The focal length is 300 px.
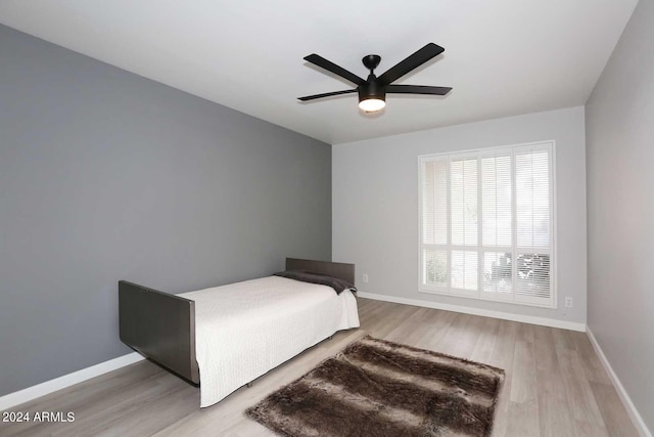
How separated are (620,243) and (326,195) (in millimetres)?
3753

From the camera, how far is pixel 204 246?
10.9 feet

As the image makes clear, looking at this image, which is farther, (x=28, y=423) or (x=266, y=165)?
(x=266, y=165)

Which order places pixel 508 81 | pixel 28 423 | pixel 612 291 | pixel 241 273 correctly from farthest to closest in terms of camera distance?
pixel 241 273
pixel 508 81
pixel 612 291
pixel 28 423

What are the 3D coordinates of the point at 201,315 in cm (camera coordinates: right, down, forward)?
(-95, 73, 228)

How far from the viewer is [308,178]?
479cm

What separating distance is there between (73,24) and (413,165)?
13.0 feet

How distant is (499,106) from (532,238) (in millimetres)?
1655

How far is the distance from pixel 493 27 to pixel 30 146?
3.37 m

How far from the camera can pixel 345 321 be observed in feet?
11.3

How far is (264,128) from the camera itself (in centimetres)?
403

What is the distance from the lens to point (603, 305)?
2.71 m

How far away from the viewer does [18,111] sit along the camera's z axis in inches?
84.0

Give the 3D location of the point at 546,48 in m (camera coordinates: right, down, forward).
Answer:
(1.69, -1.31, 2.32)

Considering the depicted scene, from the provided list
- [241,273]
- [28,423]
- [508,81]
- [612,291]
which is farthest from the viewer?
[241,273]

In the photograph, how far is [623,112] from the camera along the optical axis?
2127mm

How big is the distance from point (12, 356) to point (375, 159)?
4.52 metres

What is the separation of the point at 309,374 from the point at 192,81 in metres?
2.87

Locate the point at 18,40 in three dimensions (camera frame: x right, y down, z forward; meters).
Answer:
(-2.18, -1.26, 2.13)

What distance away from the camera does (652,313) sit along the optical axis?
5.43ft

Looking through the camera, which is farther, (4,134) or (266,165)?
(266,165)

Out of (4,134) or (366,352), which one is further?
(366,352)

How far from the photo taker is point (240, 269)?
12.2 ft
